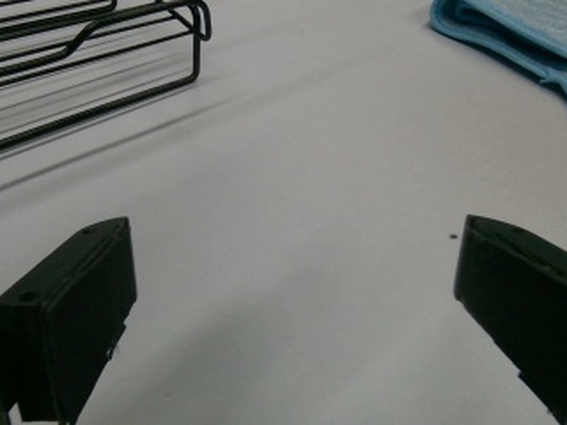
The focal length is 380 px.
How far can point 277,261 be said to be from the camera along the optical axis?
0.159m

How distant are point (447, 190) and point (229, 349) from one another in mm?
135

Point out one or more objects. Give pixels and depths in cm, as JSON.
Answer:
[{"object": "rack", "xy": [29, 61], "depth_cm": 21.2}, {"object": "cloth", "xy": [543, 39], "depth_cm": 27.3}]

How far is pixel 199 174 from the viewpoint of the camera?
183mm

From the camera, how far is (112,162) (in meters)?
0.179

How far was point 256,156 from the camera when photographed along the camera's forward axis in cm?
19.6

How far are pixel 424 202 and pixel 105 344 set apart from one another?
0.159m

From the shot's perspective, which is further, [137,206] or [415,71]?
[415,71]

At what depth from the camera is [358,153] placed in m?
0.209

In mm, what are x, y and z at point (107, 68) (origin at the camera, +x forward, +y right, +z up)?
(226, -108, 89)

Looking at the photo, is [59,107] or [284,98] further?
[284,98]

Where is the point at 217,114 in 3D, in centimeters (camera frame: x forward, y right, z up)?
(21.3, -3.8, 5.5)

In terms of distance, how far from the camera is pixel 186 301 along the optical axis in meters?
0.141

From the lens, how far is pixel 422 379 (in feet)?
0.450

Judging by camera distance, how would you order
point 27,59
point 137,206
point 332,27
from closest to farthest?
point 137,206
point 27,59
point 332,27

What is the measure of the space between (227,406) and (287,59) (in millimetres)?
218

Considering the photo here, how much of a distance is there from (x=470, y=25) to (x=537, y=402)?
273 mm

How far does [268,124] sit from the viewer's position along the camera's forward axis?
8.41 inches
